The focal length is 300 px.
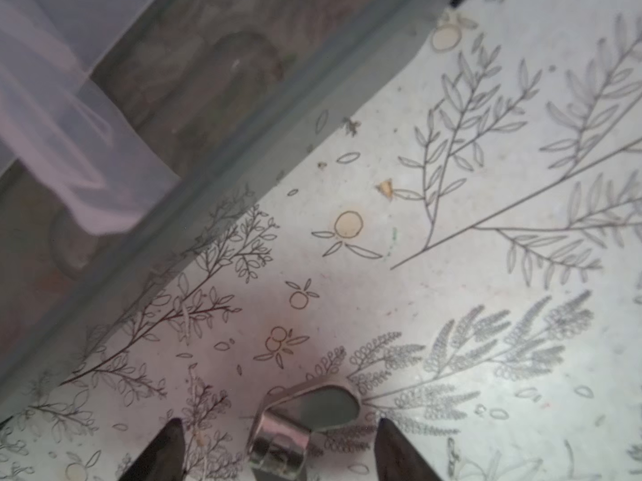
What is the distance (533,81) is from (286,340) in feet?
0.325

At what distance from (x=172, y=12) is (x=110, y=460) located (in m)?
0.146

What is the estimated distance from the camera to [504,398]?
98 mm

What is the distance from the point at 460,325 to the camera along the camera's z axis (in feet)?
0.317

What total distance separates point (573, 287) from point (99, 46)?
0.159 metres

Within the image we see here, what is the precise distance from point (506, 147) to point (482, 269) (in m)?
0.033

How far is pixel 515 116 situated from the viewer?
0.306ft

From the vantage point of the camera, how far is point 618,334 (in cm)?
9.7

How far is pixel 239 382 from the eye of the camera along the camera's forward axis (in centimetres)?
9.8

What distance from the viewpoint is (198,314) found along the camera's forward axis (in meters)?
0.097

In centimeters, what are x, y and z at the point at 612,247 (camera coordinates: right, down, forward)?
(8.0, 0.2, 9.5)

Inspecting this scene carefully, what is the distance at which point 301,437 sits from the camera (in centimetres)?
9.1

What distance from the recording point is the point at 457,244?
0.313ft

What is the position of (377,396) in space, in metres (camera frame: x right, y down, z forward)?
(0.018, 0.048, 0.098)

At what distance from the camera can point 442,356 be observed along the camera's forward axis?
3.83 inches

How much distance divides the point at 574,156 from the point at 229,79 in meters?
0.100

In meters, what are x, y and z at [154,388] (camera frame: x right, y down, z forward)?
(-0.059, 0.049, 0.098)

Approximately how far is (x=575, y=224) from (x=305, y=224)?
0.249 feet
